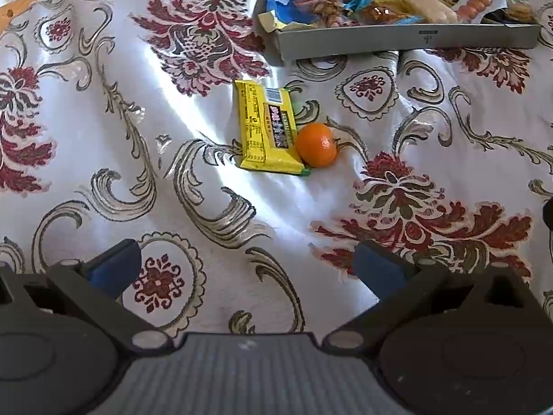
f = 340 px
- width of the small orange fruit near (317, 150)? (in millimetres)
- ~31 millimetres
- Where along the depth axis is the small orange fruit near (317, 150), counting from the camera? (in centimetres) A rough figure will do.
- ~27 centimetres
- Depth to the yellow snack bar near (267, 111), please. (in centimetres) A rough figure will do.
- ~30 centimetres
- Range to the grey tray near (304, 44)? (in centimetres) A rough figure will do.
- ~33 centimetres
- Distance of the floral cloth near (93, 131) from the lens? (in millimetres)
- ~280 millimetres
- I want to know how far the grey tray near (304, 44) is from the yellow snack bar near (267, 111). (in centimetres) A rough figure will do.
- ~10 centimetres
